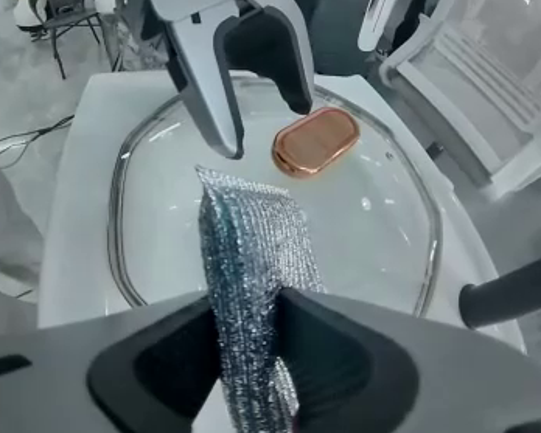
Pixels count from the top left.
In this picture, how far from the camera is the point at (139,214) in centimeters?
Roughly 16.9 centimetres from the viewpoint.
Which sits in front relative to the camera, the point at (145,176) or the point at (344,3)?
The point at (145,176), I think.
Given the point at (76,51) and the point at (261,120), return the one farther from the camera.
It would be the point at (76,51).
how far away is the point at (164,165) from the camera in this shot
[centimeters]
Approximately 19.5 centimetres.
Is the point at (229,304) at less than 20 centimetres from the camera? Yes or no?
Yes
